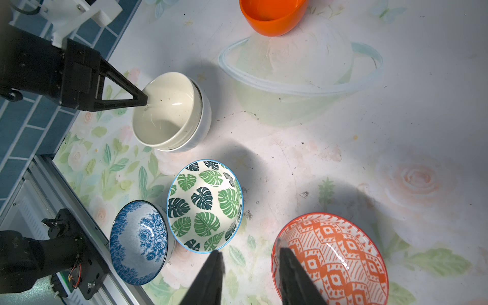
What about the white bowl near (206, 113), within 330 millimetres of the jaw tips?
Yes

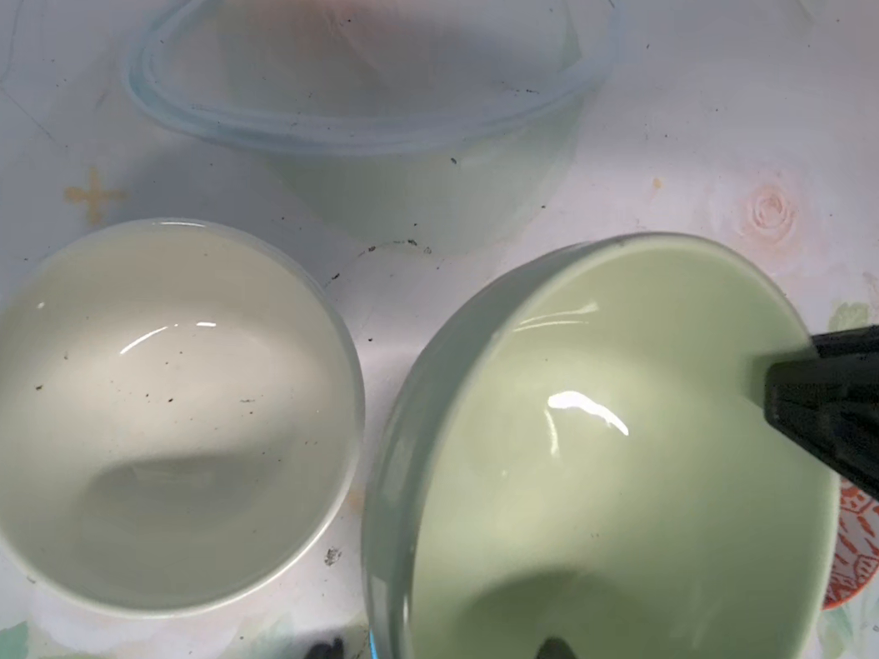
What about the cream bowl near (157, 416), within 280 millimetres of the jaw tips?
Yes

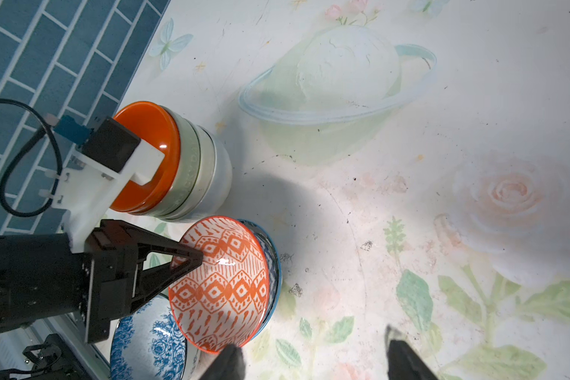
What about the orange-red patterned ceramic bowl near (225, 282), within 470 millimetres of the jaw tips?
Yes

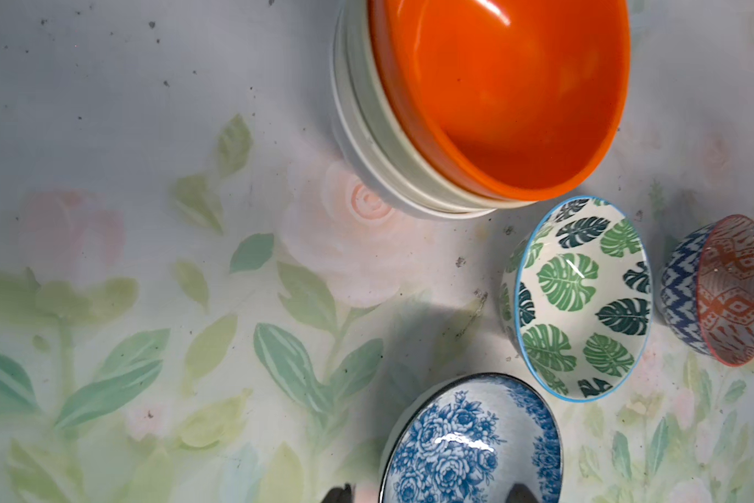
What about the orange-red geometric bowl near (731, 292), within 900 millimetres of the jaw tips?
Yes

